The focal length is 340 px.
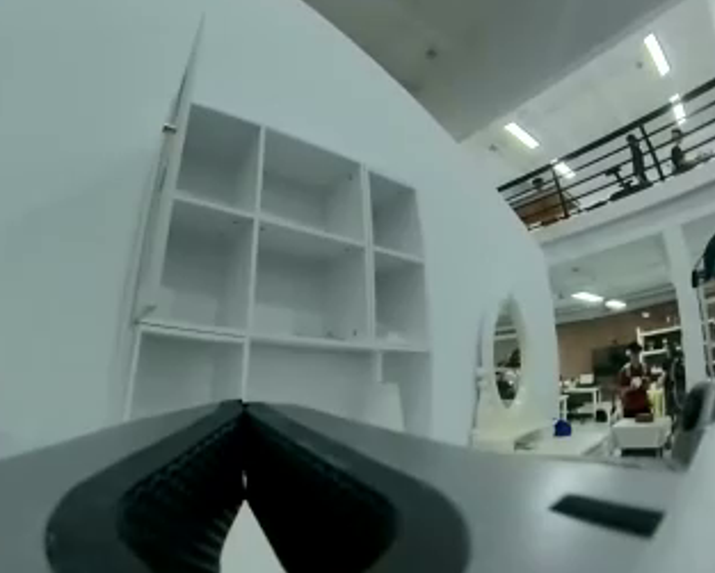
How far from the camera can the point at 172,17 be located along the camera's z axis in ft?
3.537

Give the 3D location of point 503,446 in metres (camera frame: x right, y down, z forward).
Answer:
(0.754, 0.793, 1.740)

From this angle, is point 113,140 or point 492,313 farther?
point 492,313

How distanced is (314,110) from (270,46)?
1.338 ft

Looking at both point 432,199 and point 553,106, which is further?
point 553,106

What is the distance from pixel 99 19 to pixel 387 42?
17.465ft

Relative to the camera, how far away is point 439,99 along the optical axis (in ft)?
20.441

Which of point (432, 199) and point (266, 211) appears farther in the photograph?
point (432, 199)

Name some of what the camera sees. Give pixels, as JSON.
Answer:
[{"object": "door", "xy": [154, 227]}]

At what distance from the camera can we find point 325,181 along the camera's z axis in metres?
1.304

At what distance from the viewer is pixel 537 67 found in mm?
5364

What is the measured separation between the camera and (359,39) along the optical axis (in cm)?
491.1

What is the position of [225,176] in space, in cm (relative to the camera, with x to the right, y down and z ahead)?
(-44.5, -37.9, 108.5)

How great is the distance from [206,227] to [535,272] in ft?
8.214

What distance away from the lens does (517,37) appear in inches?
194.01

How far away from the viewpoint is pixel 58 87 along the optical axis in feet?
2.449

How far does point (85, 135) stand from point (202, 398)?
0.952 metres

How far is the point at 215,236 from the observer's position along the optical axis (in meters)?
0.988
